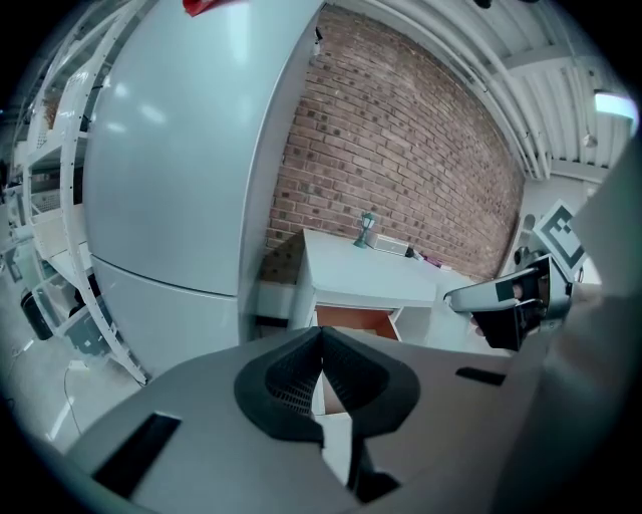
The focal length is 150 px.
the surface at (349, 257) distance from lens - 59.2 centimeters
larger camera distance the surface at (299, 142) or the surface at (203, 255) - the surface at (299, 142)
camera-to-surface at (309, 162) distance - 75.0 centimeters
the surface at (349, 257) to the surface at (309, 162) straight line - 56.6 centimeters
